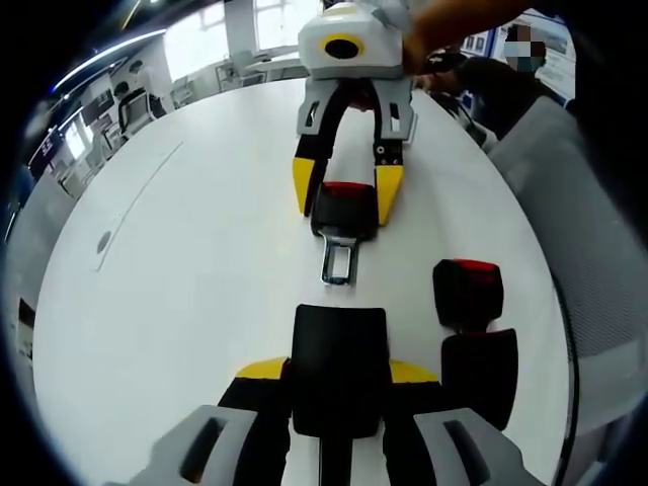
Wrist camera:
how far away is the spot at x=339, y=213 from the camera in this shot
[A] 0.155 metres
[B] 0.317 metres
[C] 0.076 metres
A
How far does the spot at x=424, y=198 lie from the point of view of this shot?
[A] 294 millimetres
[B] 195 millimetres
B
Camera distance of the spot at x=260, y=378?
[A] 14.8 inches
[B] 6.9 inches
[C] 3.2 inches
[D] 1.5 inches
C
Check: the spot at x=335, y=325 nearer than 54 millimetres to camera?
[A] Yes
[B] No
B
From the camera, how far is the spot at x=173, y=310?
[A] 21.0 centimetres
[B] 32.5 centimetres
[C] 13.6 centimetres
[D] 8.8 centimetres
C
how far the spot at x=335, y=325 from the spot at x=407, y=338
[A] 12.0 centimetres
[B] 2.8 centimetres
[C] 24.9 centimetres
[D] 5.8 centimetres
D
